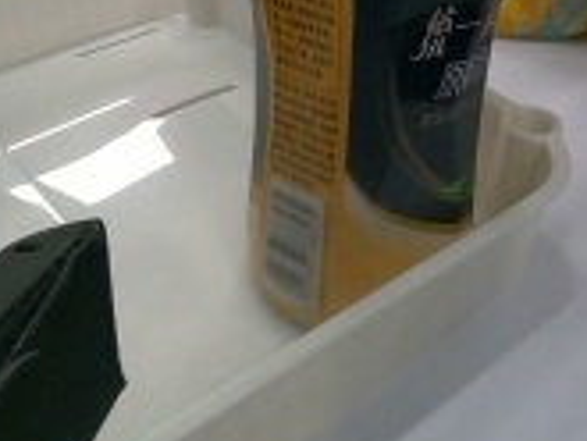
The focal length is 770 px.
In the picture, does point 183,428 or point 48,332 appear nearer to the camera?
point 48,332

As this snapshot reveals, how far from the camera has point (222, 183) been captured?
0.25 m

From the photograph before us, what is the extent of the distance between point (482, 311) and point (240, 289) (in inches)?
2.63

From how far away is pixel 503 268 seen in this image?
0.20m

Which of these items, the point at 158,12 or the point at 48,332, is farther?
the point at 158,12

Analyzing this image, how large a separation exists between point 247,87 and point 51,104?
7.0 centimetres

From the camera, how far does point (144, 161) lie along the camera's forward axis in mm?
257

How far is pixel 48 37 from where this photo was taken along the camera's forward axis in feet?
1.00

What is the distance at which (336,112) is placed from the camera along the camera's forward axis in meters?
0.15

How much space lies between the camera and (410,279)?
6.64 inches

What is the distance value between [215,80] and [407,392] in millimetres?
152

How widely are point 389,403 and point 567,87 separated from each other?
165 mm

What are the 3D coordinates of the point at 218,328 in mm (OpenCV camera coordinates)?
(-19, 29, 206)

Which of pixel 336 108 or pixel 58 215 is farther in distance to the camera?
pixel 58 215

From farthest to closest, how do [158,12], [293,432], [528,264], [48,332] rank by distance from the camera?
[158,12]
[528,264]
[293,432]
[48,332]

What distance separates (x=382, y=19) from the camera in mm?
139

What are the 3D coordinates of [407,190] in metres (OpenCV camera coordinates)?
(0.025, -0.007, 0.167)

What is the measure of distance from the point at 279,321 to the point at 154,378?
0.04 metres

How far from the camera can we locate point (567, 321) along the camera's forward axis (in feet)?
0.68

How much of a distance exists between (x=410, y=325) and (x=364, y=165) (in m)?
0.04

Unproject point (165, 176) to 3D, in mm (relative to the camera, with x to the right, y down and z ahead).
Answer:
(-41, -14, 251)

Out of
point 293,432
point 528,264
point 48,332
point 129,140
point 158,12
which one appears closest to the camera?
point 48,332

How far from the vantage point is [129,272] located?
221mm
